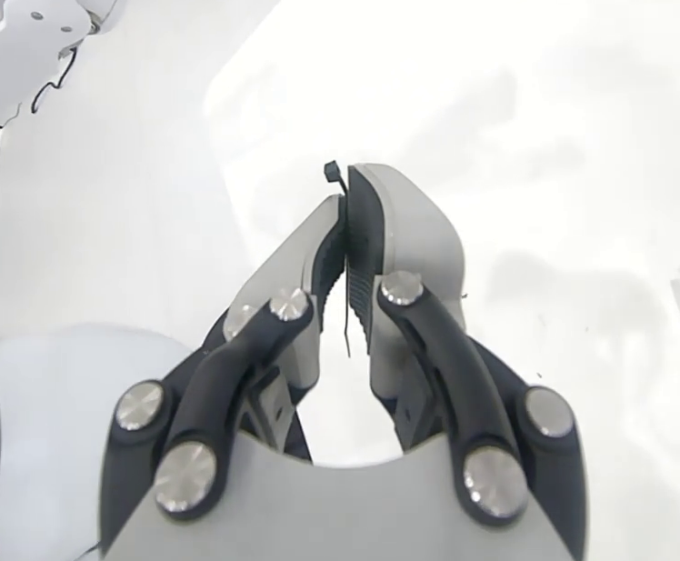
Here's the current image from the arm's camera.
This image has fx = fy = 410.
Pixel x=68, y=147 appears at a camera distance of 8.5 ft.
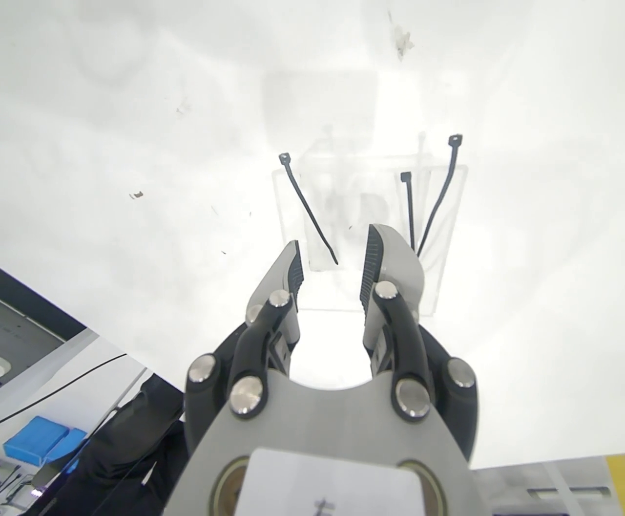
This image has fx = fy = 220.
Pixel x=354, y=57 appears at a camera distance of 0.4 ft.
